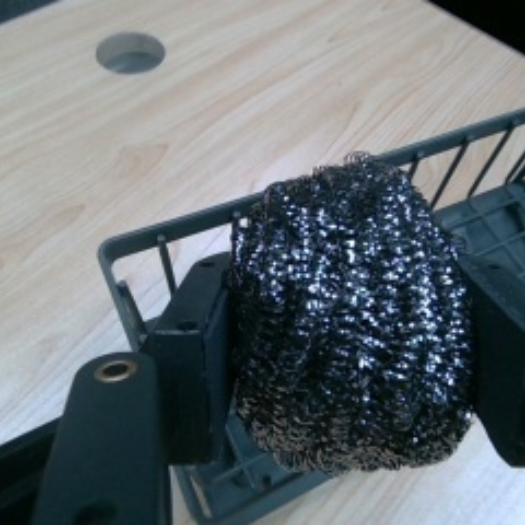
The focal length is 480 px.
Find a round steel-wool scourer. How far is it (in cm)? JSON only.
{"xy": [353, 355], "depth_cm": 7.9}
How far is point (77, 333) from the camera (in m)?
0.240
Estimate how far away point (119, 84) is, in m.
0.334
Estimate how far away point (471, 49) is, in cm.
40.8
